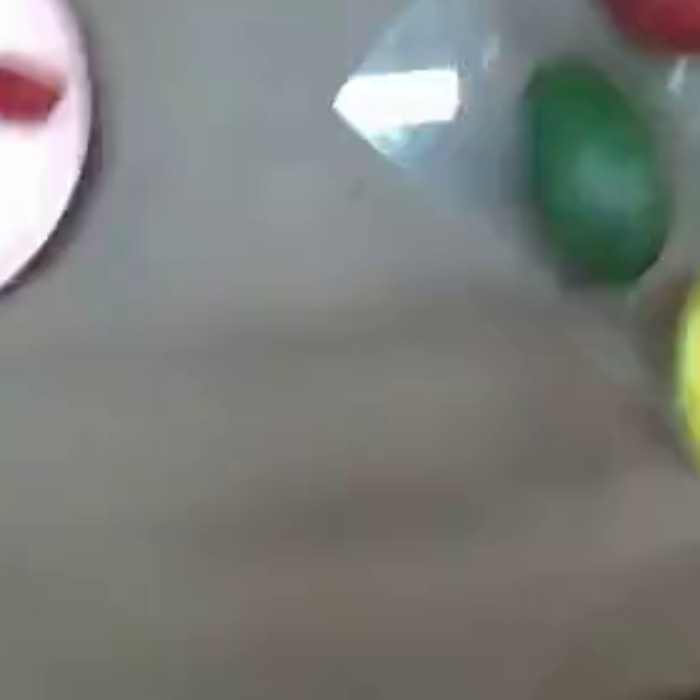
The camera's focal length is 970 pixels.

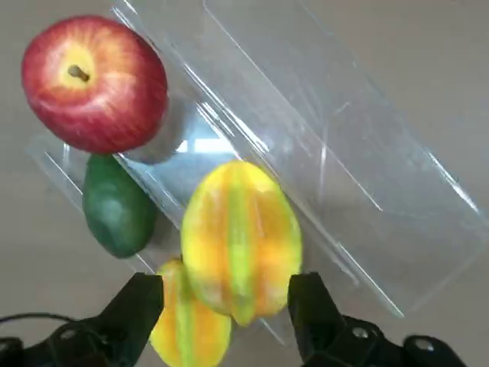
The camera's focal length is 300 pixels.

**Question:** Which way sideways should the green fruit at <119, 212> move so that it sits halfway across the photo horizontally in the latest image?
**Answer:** Right.

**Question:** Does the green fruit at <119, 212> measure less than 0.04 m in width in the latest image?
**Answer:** No.

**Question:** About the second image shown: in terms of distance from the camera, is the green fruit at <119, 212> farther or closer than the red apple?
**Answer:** Farther.

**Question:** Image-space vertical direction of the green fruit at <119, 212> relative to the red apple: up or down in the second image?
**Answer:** Down.

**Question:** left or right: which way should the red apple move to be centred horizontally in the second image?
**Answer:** Right.

